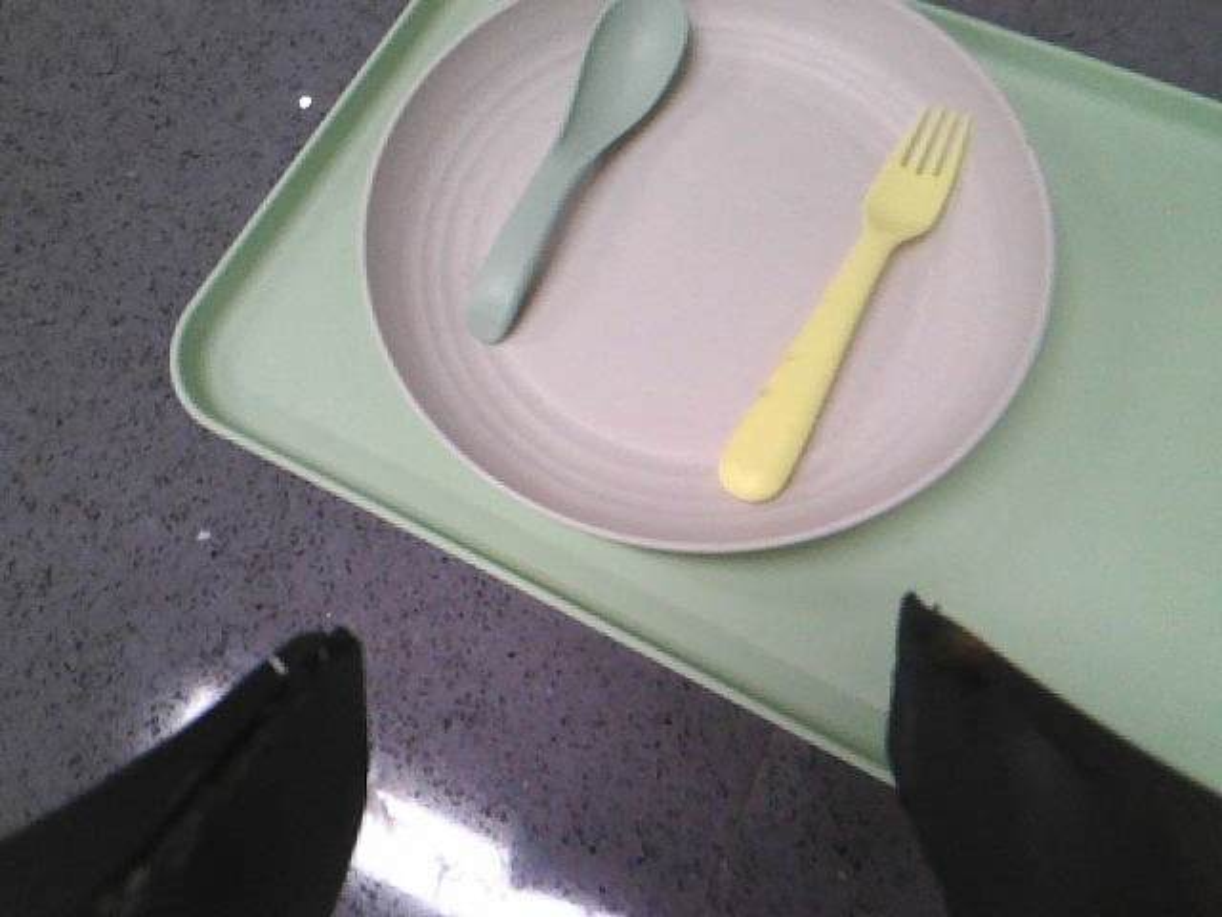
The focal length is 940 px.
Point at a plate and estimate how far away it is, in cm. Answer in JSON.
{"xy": [669, 325], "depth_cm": 32.8}
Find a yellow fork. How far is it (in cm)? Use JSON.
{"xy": [841, 325], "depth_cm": 31.4}
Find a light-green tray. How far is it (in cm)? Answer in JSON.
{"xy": [1106, 516], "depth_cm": 29.7}
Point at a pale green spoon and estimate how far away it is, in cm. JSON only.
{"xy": [571, 161], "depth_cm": 35.0}
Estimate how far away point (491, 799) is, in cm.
28.0
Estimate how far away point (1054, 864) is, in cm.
7.7
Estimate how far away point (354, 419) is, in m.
0.325
